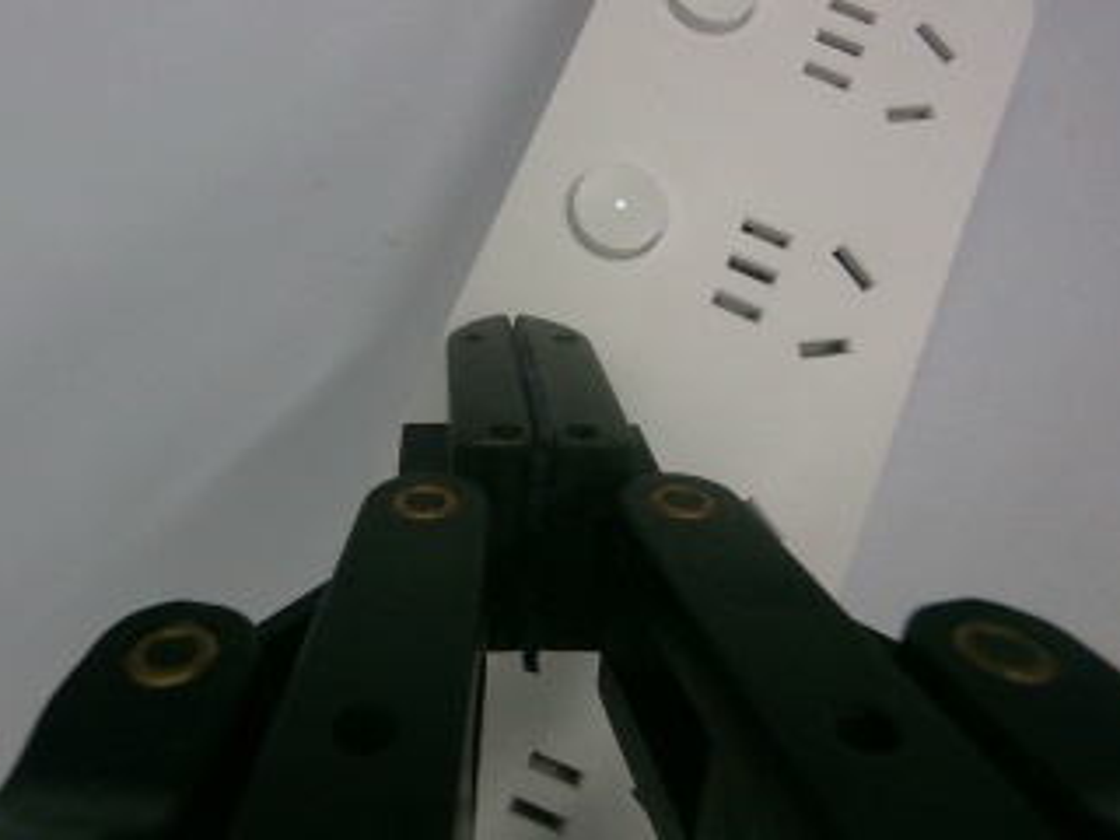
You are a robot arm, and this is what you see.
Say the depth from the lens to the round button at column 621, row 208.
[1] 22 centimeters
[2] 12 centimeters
2
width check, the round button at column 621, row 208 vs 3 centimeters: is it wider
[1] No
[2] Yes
1
